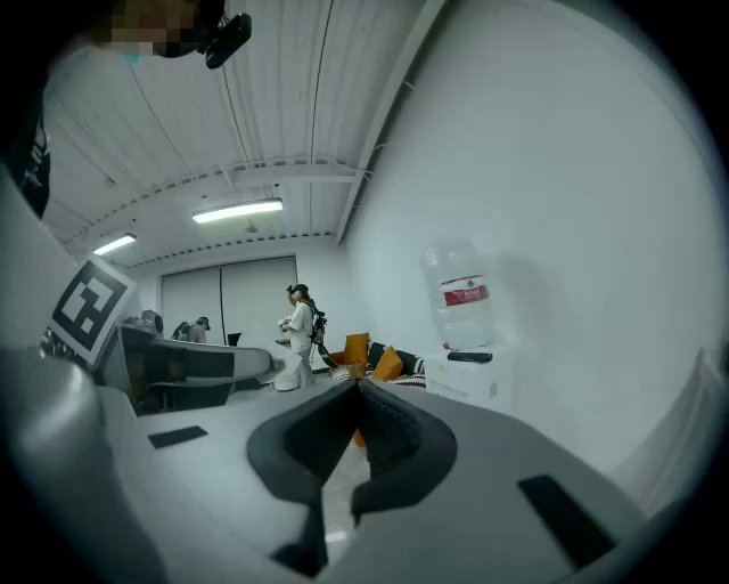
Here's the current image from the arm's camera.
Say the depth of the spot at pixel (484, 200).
Around 66 cm
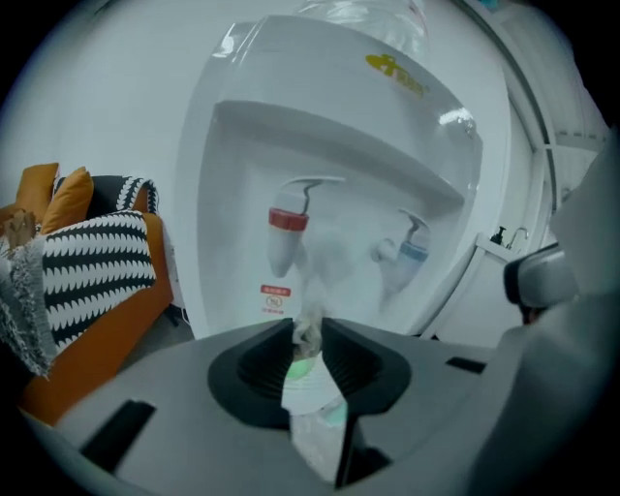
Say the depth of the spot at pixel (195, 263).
Around 11 cm
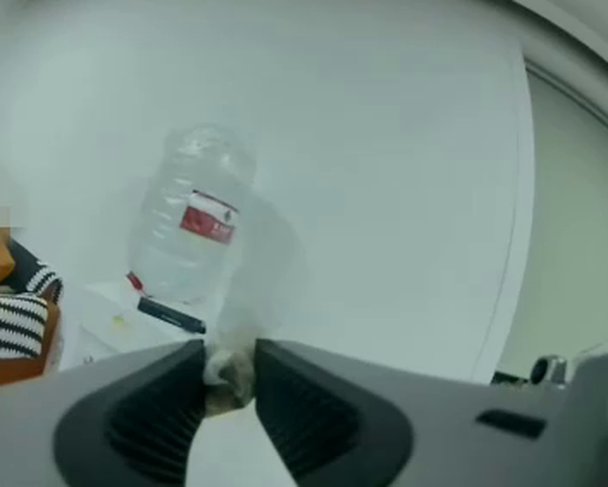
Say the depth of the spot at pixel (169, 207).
Around 55 cm
